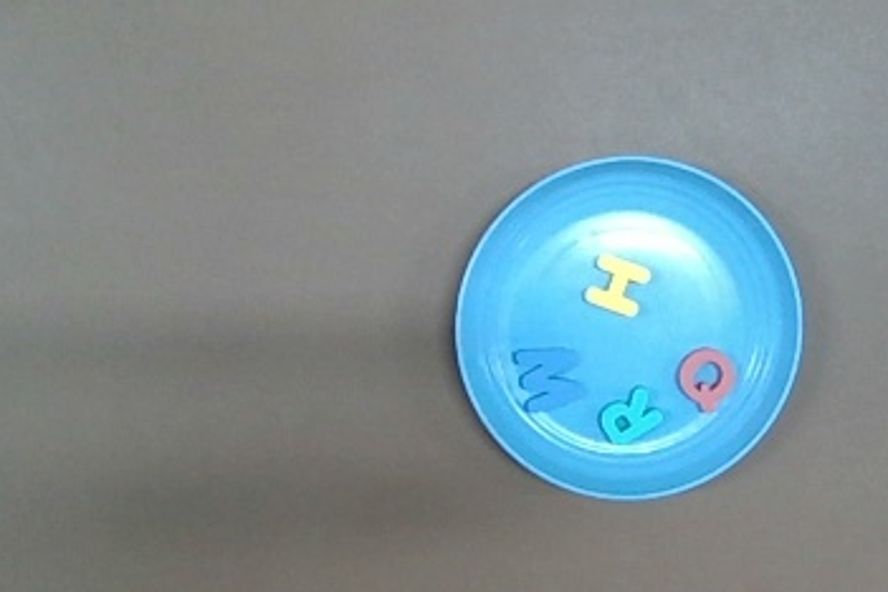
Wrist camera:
Along the viewing direction, how far away is the blue plate? -> 57.2 centimetres
the blue plate broader than 11 centimetres
Yes or no? -> Yes
